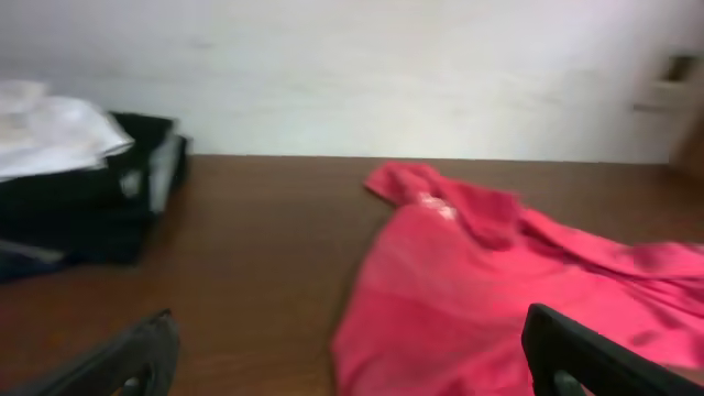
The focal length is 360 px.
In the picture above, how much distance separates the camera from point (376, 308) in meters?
0.34

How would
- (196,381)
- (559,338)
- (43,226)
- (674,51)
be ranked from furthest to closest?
(674,51), (43,226), (196,381), (559,338)

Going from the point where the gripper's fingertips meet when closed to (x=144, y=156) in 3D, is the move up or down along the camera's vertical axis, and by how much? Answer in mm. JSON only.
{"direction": "up", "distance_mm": 78}

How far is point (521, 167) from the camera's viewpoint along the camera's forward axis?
2.419ft

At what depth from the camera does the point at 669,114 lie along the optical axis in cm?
83.6

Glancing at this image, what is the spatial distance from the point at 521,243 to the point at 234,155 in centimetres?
45.8

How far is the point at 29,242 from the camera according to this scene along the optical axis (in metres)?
0.30

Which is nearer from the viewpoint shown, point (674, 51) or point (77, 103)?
point (77, 103)

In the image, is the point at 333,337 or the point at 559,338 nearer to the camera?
the point at 559,338

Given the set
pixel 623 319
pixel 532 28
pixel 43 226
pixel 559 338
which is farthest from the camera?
pixel 532 28

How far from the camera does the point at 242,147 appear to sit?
1.952 feet

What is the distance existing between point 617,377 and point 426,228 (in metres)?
0.39

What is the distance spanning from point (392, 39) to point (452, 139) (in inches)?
9.10

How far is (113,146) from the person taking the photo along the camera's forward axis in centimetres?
36.8

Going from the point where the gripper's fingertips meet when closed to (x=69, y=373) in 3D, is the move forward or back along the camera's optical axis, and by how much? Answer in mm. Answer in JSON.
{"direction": "back", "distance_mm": 34}

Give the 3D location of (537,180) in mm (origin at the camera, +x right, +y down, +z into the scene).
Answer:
(356, -35, 688)

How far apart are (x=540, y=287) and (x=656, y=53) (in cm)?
67.7

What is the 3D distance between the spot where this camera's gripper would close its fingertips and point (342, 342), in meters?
0.23

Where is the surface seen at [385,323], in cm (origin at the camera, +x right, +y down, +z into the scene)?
(2.9, 11.4, 32.6)

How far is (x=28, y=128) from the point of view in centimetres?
33.5

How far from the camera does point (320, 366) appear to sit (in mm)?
279

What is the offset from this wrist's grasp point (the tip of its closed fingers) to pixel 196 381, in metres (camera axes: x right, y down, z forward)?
(-0.112, 0.097, 0.159)

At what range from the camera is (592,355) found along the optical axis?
0.07 metres

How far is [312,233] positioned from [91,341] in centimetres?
23.3

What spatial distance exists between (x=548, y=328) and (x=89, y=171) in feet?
1.25

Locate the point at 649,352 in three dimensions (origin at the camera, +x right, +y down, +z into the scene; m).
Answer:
(0.283, 0.147, 0.338)

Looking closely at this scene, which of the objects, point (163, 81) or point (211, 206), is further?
point (163, 81)
